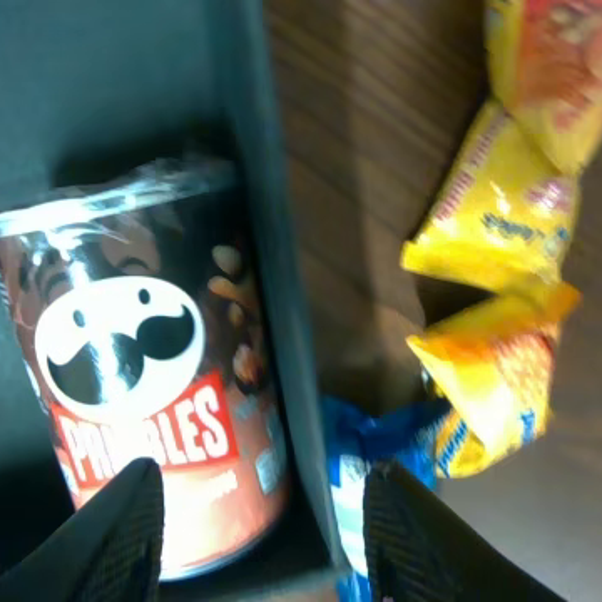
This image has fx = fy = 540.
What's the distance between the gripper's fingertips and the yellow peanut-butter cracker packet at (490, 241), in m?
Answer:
0.138 metres in a straight line.
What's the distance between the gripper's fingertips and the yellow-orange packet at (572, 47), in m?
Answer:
0.170 metres in a straight line.
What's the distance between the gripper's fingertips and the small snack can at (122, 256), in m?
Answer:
0.061 metres in a straight line.
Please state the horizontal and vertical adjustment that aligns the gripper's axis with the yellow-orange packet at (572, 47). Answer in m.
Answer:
Move the gripper 0.099 metres right and 0.073 metres up.
